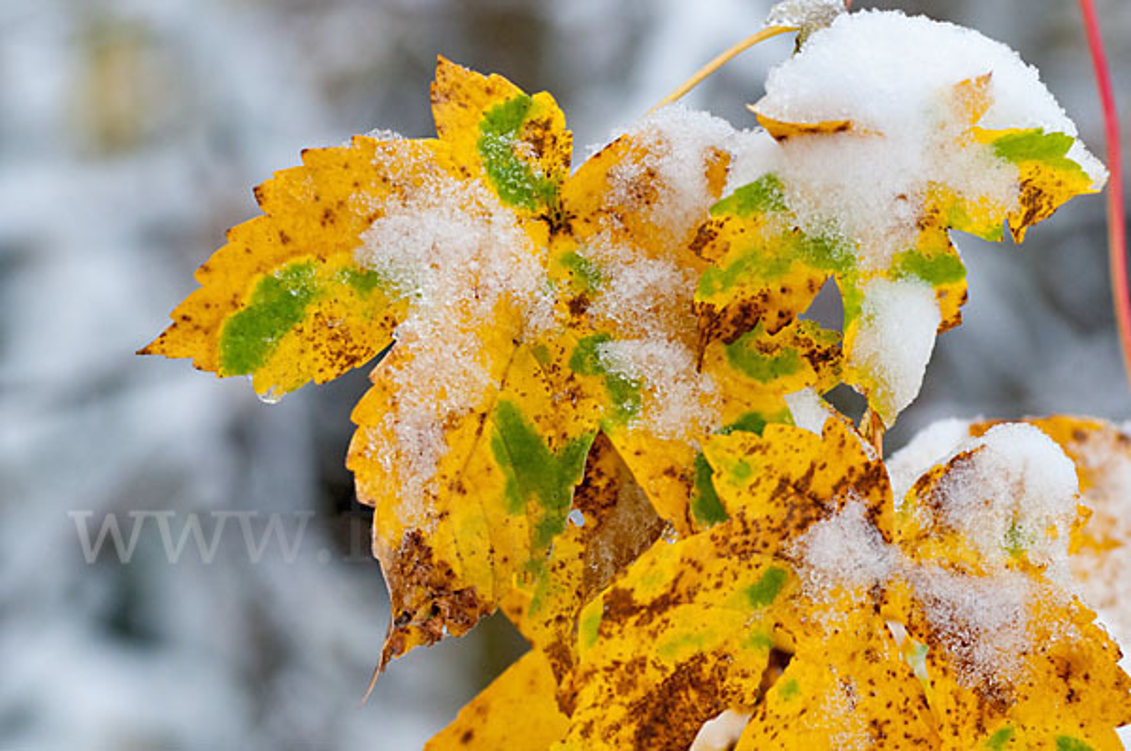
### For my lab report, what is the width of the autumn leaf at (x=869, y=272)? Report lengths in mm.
62 millimeters

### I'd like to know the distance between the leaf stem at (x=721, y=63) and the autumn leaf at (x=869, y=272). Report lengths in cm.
5.1 centimeters

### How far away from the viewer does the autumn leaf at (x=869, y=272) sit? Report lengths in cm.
20.4 centimeters

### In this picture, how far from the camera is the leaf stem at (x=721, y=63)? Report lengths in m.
0.233 meters

